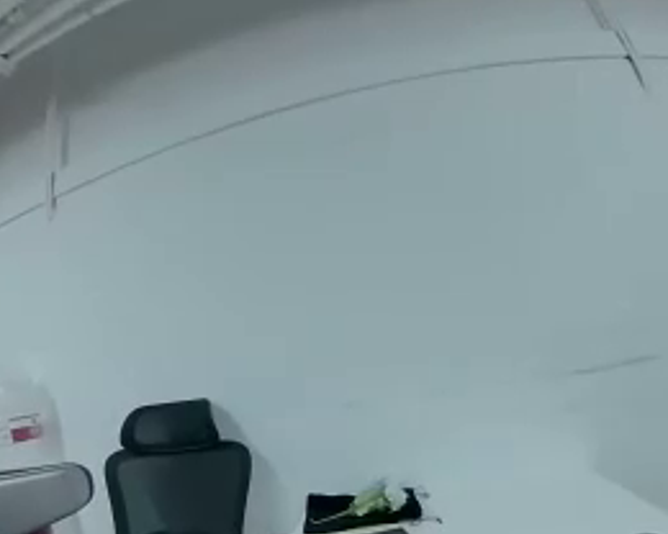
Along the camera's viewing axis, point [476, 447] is 1.069 m out.
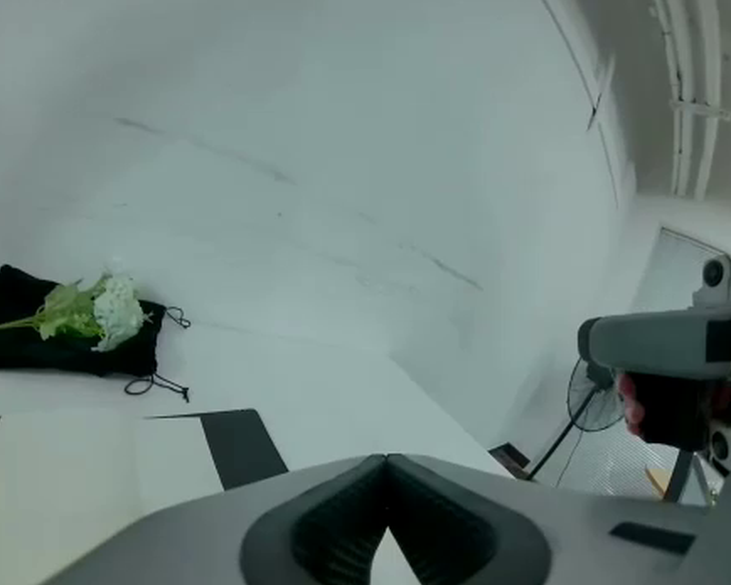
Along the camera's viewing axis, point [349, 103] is 0.457 m out.
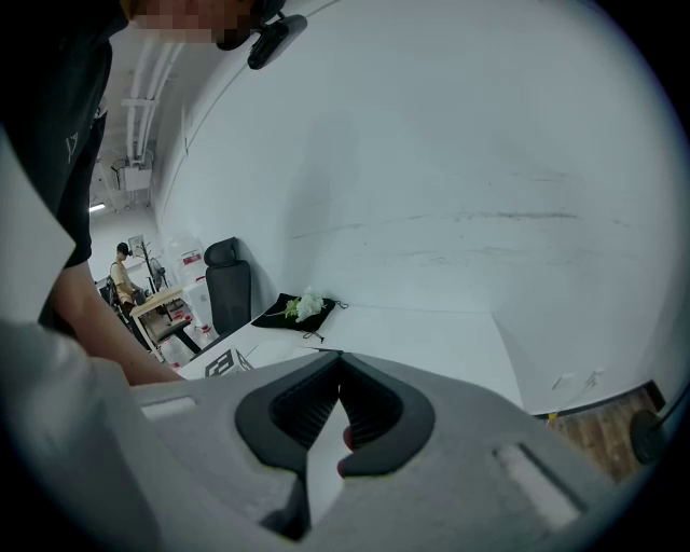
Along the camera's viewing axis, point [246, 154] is 0.652 m out.
